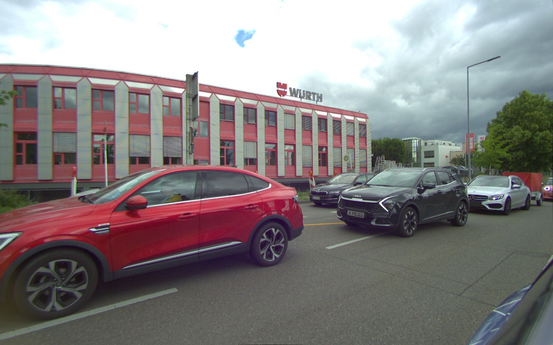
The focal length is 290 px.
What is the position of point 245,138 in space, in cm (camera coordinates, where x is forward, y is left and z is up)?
(2381, 225, 247)

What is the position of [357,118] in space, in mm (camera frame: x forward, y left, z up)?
(32094, -9491, 5465)

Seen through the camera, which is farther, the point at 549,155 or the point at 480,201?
the point at 549,155

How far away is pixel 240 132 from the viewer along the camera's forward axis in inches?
927

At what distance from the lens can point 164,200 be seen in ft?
11.9

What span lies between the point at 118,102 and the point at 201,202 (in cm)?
1832

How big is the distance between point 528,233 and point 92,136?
21.6 metres

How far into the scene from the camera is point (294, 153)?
26.8 metres

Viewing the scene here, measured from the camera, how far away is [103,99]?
73.9 ft

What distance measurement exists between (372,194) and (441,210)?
6.98 ft

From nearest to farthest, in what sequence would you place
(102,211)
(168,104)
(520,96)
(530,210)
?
(102,211), (530,210), (168,104), (520,96)

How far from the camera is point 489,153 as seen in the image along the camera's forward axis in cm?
2923

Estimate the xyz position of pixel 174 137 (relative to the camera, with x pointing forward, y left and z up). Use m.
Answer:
(20.58, 7.09, 2.22)

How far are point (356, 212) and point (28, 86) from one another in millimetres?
21230

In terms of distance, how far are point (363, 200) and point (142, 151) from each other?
667 inches

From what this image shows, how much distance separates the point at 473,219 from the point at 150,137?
18.6m

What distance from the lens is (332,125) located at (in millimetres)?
29693

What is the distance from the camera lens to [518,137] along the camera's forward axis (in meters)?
32.0

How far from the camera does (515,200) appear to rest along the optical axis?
10848mm

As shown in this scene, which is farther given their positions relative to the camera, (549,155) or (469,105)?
(549,155)

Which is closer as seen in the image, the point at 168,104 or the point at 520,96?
the point at 168,104

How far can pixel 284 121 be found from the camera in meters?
26.3

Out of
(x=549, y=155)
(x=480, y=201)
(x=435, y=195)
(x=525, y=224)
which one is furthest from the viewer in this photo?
(x=549, y=155)
